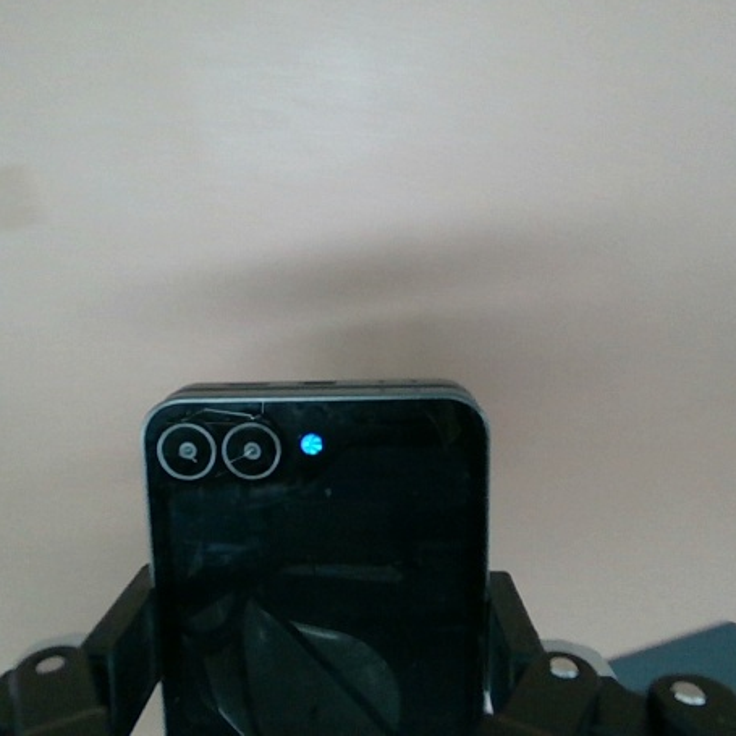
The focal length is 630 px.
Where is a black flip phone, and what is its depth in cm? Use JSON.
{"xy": [319, 508], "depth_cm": 13.1}
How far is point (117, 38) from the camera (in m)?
0.296
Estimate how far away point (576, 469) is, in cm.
36.6
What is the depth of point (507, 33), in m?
0.302
